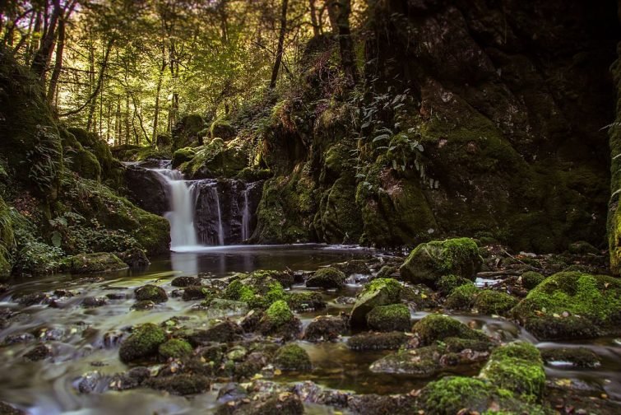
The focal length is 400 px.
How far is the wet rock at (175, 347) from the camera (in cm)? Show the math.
Opposite edges: (158, 352), (192, 346)
True span ≈ 34.3 cm
Span in the image = √((192 − 158)² + (352 − 346)²) = 35 px
Distance = focal length × true span ÷ span in the image = 400 × 34.3 ÷ 35 = 392.0 cm
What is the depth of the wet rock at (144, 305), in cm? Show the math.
Opposite edges: (130, 307), (155, 304)
True span ≈ 36.1 cm
Span in the image = √((155 − 130)² + (307 − 304)²) = 25 px
Distance = focal length × true span ÷ span in the image = 400 × 36.1 ÷ 25 = 577.6 cm
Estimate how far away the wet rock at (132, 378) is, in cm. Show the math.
Opposite edges: (108, 386), (151, 372)
True span ≈ 40.0 cm
Span in the image = √((151 − 108)² + (386 − 372)²) = 45 px
Distance = focal length × true span ÷ span in the image = 400 × 40.0 ÷ 45 = 355.6 cm
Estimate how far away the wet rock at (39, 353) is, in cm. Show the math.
Opposite edges: (25, 358), (50, 345)
True span ≈ 29.7 cm
Span in the image = √((50 − 25)² + (358 − 345)²) = 28 px
Distance = focal length × true span ÷ span in the image = 400 × 29.7 ÷ 28 = 424.3 cm
